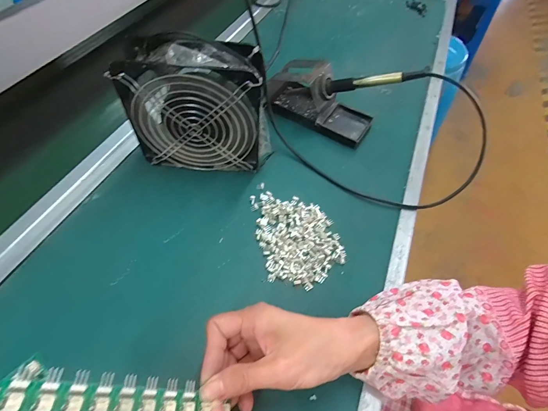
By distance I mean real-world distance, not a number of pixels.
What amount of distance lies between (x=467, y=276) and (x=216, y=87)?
201.7 cm

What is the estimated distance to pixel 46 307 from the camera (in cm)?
31.7

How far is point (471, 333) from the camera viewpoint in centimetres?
26.3

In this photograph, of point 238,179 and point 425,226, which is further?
point 425,226

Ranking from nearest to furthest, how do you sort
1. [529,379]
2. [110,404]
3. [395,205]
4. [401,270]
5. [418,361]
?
[110,404] → [418,361] → [529,379] → [401,270] → [395,205]

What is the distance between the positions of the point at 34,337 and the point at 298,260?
0.275m

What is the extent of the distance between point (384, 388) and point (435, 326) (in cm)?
7.0

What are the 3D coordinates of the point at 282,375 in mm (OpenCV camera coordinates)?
(6, 119, 213)

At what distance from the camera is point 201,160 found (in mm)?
394

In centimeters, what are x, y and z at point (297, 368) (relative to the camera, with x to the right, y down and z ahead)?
(1.7, 11.6, 21.5)

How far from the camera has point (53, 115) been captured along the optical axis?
21.10 inches

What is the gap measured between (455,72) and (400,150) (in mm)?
1226

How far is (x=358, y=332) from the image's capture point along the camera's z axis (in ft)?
0.795

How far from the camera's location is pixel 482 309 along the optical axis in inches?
10.73

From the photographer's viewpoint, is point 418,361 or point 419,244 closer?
point 418,361

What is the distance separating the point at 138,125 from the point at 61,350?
0.248 meters

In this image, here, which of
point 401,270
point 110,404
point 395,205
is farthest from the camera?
point 395,205

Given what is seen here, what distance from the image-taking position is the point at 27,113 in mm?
510

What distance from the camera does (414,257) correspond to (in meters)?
1.860

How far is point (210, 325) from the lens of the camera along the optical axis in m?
0.242

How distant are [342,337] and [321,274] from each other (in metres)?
0.101

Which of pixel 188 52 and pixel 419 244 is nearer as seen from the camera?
pixel 188 52

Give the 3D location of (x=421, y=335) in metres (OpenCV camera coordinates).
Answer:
(0.117, 0.104, 0.241)
